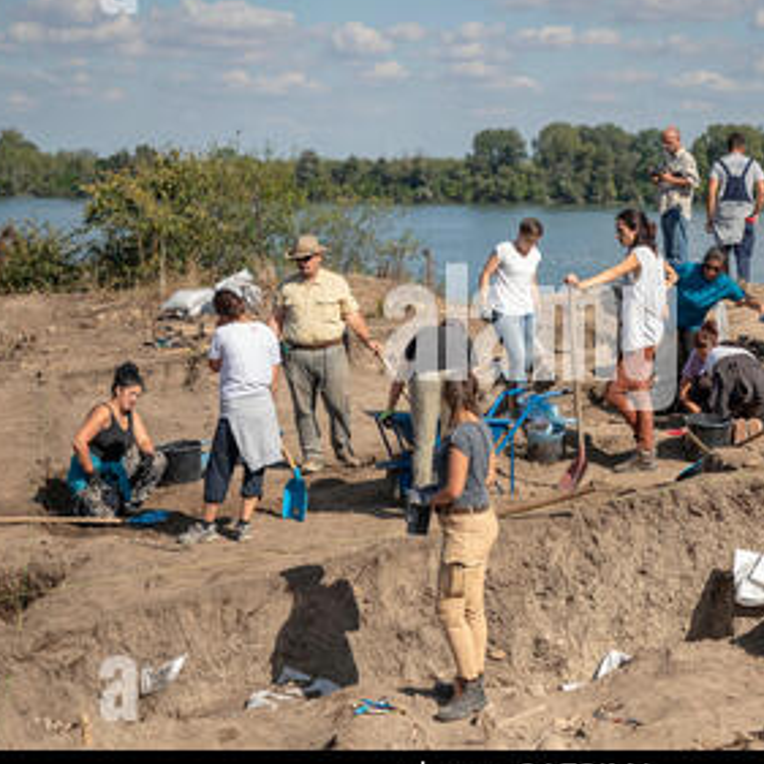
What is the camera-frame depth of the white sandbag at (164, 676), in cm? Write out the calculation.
Edge pixels: (140, 694), (187, 655)
True span parallel to the image plane: about 33.6 cm
Span in the image = sqrt((187 - 140)^2 + (694 - 655)^2) = 61 px
Focal length: about 1110 px
Distance from the camera = focal length * true span / span in the image = 1110 * 33.6 / 61 = 611.4 cm
